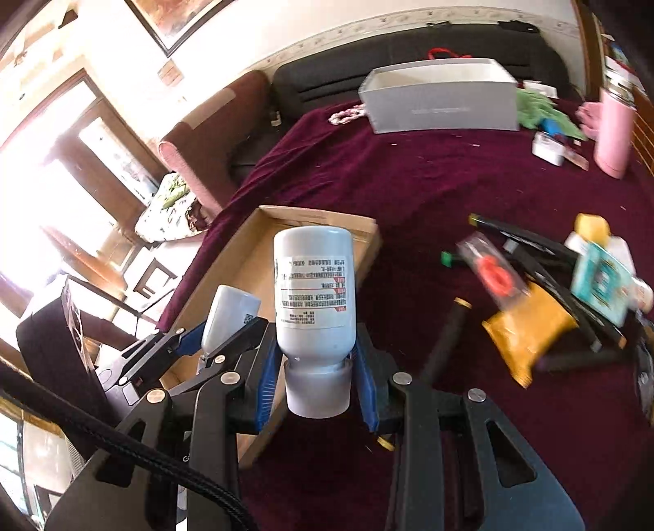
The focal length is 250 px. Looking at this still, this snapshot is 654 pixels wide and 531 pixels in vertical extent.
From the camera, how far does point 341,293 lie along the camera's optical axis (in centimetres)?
8.8

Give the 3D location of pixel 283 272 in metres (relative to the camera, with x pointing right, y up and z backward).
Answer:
(-0.012, -0.001, -0.093)

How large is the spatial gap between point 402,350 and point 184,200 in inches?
74.82

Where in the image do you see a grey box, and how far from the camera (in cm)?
(442,102), 30.6 cm

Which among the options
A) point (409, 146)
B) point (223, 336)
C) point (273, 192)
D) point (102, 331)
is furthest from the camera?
point (102, 331)

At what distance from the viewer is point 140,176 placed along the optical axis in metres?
2.399

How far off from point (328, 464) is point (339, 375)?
15.3 cm

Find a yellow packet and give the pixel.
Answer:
[527, 327]

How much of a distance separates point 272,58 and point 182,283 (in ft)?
5.717

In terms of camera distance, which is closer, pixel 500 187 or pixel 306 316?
pixel 306 316

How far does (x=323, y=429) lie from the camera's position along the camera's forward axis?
193 millimetres

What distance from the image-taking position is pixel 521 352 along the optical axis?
13.8 cm

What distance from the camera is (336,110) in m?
0.557

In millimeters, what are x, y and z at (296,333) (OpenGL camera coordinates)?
(-6, -23, -86)

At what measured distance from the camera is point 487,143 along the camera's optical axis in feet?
0.956

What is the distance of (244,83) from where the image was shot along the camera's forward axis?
127.8 cm

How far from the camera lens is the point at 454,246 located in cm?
23.7

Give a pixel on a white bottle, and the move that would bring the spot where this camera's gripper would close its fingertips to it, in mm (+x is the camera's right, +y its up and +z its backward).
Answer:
(313, 286), offset (-1, 30, 43)

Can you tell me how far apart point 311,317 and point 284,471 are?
0.200m

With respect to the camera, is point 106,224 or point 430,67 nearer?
point 430,67
